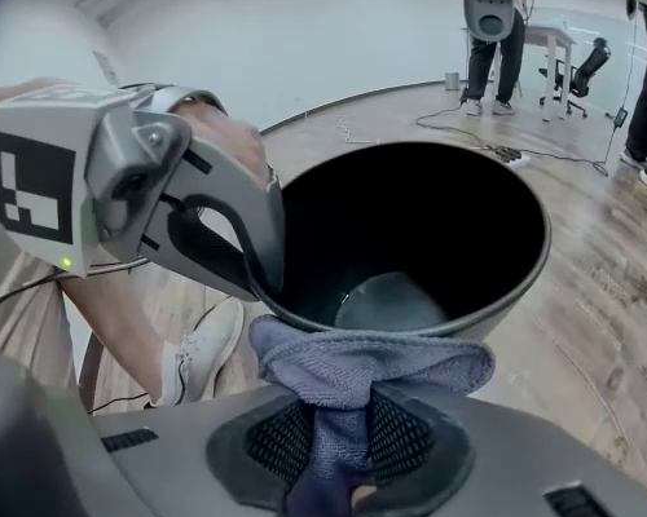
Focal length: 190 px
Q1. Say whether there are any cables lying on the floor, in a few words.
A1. Yes, in the background.

Q2. What's the camera's distance to the blue cloth at pixel (359, 367)?
A2. That's 8.0 centimeters.

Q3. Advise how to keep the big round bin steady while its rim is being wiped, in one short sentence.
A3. Hold the rim firmly with one gripper while the other does the wiping.

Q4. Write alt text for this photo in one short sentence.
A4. Two hand-held grippers at the rim of a dark-lined bin, one of them holding a grey-blue cloth, in a room with a wood-look floor.

